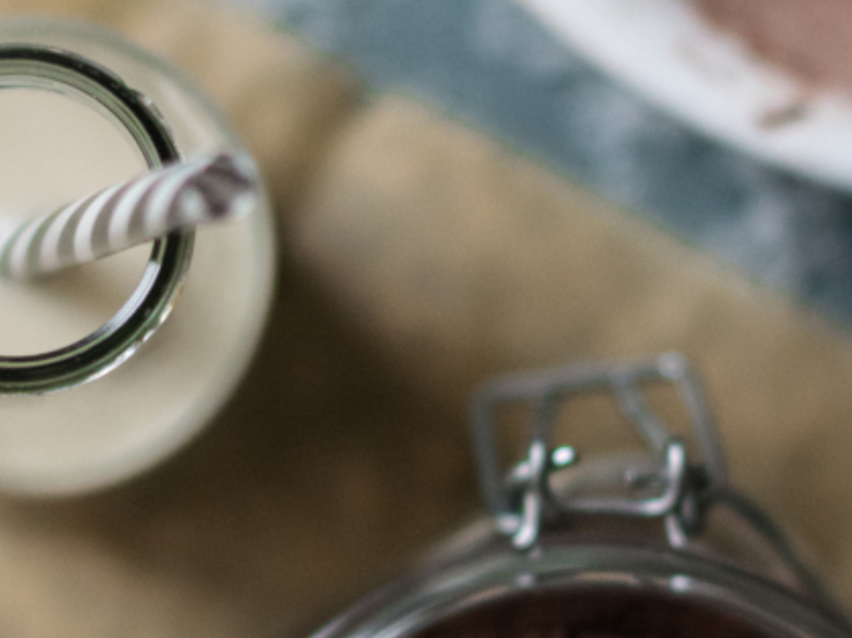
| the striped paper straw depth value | 24.7 cm |
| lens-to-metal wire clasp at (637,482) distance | 30.7 cm |
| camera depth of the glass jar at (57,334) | 30.3 cm |
